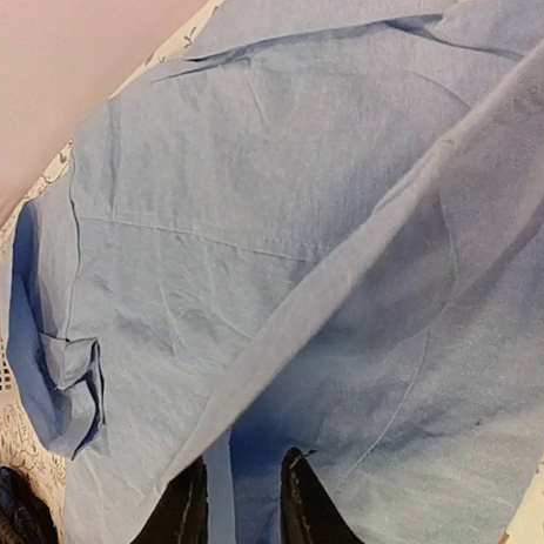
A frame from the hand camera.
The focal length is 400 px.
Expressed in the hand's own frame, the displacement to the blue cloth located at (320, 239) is 1.3 inches to the right, 1.1 inches up and 3.3 inches forward.
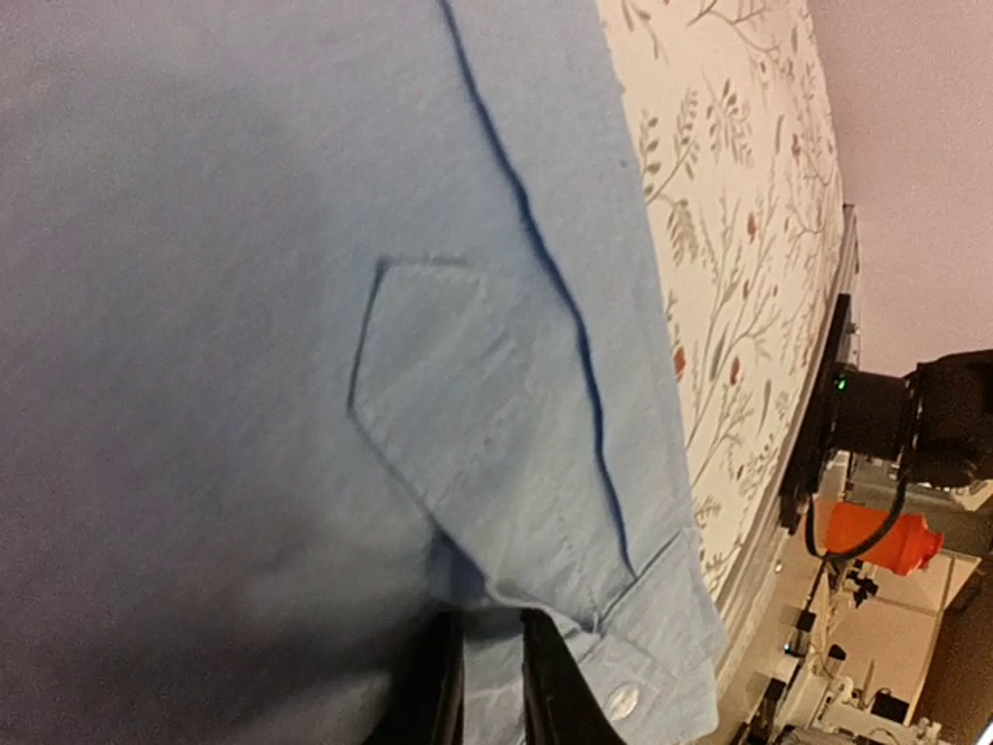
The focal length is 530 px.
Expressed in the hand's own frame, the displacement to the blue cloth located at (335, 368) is 0.9 inches to the left, 2.2 inches up and 0.0 inches forward.
